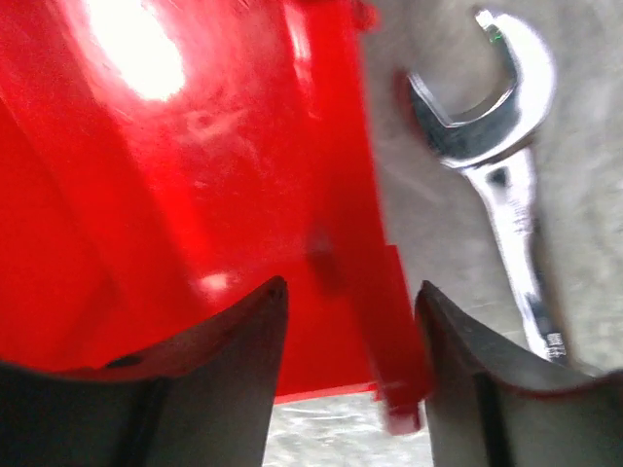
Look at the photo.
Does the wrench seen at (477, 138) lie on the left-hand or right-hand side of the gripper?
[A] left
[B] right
B
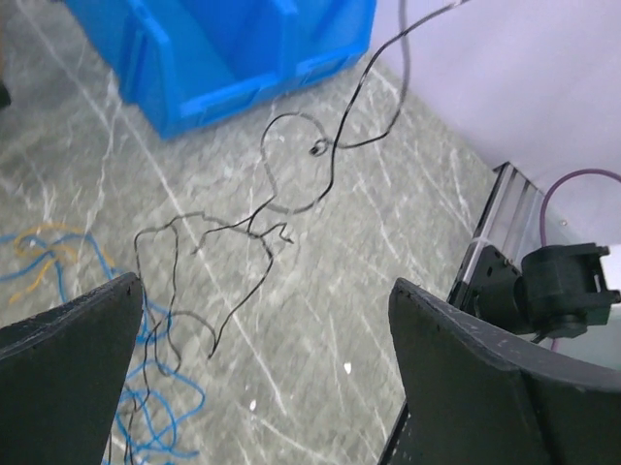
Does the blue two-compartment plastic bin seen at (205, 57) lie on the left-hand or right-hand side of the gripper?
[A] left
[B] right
A
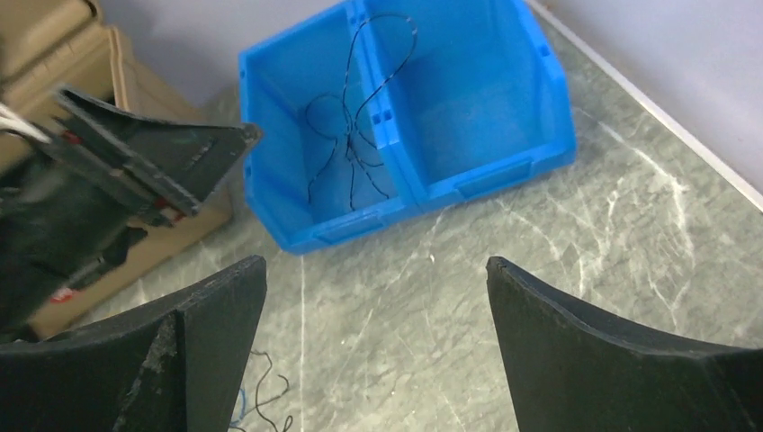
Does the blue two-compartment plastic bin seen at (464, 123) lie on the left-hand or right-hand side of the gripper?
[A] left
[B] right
B
